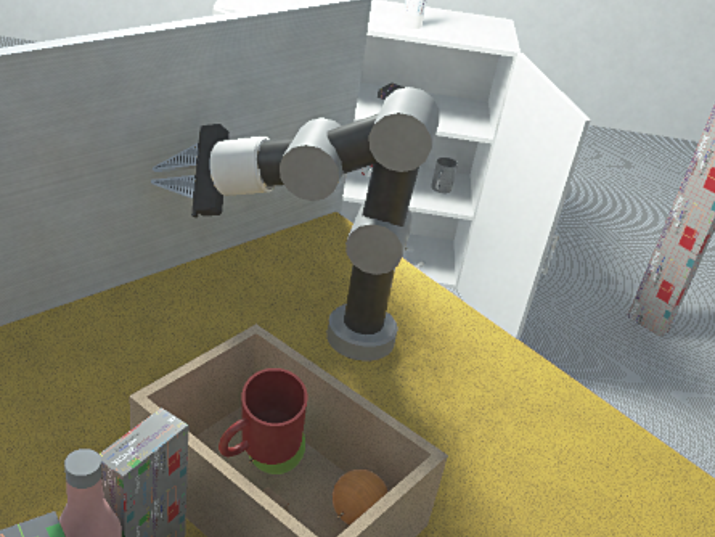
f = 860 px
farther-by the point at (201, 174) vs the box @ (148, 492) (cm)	32.5
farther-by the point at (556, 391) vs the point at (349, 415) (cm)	23.7
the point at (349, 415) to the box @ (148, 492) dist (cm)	27.2
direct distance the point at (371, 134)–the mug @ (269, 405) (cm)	35.0
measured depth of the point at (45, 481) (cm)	98.1
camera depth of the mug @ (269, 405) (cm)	100.3
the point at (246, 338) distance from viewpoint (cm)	105.9
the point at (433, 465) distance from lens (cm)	92.9
